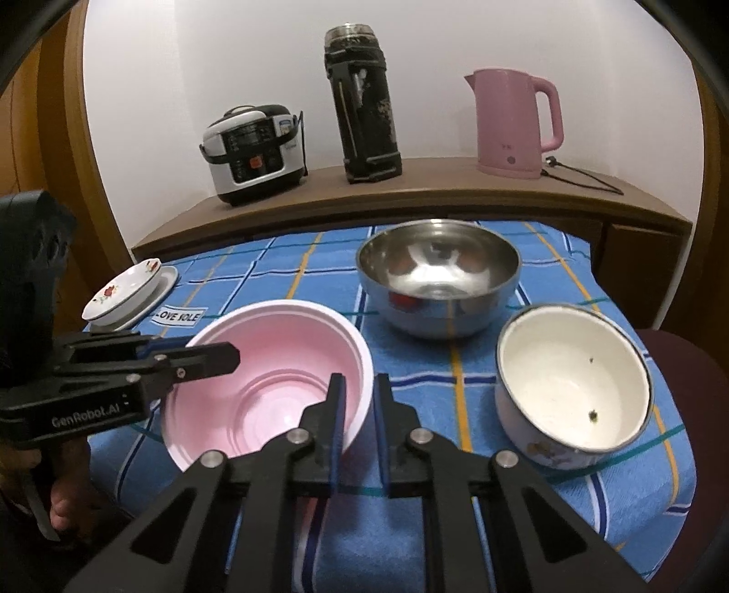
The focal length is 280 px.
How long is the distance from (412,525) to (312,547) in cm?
5.2

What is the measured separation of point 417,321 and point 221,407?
13.9cm

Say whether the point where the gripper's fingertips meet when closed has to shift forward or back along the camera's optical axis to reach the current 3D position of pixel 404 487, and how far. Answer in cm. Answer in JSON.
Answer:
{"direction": "back", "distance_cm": 6.4}

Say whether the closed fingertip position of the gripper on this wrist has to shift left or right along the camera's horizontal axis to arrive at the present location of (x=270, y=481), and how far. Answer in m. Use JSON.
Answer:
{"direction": "left", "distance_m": 0.023}

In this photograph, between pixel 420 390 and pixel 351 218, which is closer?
pixel 420 390

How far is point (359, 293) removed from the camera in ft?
0.912

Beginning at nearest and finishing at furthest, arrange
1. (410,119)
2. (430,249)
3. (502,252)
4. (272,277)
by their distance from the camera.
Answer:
(502,252) < (430,249) < (272,277) < (410,119)

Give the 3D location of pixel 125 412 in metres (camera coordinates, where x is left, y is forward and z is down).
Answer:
(0.092, 0.077, 0.040)

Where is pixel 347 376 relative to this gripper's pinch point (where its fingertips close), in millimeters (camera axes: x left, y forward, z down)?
(6, 24, 0)

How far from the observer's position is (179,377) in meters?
0.118

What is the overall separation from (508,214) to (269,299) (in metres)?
0.386

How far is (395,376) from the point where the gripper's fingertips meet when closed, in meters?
0.065

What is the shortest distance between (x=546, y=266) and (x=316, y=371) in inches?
10.77

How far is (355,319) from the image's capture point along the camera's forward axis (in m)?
0.247

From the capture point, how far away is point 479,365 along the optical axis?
0.181 m

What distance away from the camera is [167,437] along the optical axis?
0.344 feet

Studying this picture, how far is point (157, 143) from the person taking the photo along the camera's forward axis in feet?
1.793

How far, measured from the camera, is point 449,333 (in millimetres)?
178

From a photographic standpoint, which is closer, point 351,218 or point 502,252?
point 502,252

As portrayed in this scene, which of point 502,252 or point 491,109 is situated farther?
point 491,109

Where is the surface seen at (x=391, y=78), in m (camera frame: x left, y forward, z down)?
(-0.097, 0.556, -0.635)

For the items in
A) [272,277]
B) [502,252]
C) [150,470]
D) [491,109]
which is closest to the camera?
[150,470]

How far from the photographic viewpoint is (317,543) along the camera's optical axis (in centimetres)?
10.6

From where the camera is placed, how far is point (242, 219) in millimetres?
459

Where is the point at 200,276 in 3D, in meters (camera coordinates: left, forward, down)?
(0.238, 0.377, -0.055)

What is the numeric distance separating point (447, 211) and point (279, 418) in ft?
1.269

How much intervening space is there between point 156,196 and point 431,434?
33.91 inches
